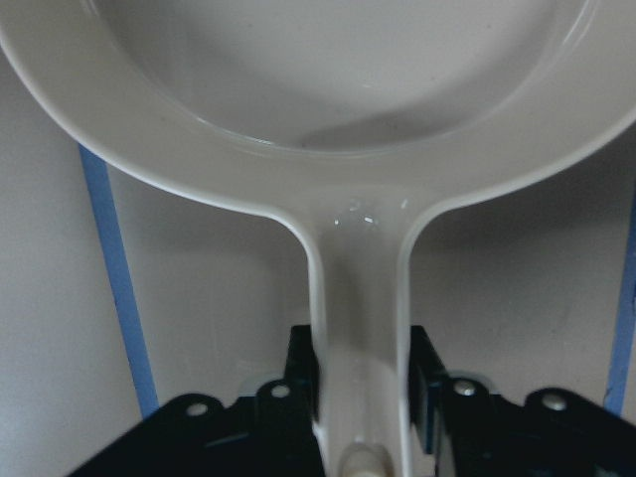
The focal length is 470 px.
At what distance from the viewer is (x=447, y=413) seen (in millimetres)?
102

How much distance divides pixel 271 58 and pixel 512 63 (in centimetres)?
9.4

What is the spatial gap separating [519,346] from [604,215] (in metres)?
0.074

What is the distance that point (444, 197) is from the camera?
5.34 inches

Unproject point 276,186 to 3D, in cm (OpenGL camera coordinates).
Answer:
(-1.7, 1.8, -16.2)

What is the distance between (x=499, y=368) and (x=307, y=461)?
18.0cm

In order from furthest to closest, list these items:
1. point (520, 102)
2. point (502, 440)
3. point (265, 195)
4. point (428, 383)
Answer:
1. point (520, 102)
2. point (265, 195)
3. point (428, 383)
4. point (502, 440)

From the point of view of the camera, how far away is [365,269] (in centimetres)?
15.2

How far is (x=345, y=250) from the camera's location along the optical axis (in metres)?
0.153

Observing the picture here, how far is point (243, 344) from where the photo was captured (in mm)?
226

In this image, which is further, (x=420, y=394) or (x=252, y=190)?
(x=252, y=190)

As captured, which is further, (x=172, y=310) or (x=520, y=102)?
(x=172, y=310)

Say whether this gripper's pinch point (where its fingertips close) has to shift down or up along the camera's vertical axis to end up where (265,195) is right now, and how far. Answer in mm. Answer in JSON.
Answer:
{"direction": "up", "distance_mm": 52}

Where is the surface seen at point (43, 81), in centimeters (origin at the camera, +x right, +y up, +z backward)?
(-8.4, 4.6, -13.7)

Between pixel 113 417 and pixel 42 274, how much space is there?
0.270 ft

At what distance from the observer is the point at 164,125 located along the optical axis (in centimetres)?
17.6

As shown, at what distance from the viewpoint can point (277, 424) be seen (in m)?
0.088

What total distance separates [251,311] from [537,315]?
13.8cm

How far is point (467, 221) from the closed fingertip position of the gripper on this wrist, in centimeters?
8.6

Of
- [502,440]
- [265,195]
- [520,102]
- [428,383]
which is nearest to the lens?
[502,440]

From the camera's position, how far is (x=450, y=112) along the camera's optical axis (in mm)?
187

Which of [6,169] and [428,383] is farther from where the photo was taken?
[6,169]

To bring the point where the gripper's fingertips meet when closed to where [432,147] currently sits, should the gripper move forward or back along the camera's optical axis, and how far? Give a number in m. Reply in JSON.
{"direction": "forward", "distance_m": 0.028}

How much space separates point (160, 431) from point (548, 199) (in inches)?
7.21

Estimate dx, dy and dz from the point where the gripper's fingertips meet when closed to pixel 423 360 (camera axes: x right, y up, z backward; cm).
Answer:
(1.6, 0.4, 2.9)

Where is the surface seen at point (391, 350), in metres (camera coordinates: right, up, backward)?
(0.021, -0.036, -0.147)

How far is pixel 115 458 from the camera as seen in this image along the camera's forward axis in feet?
0.284
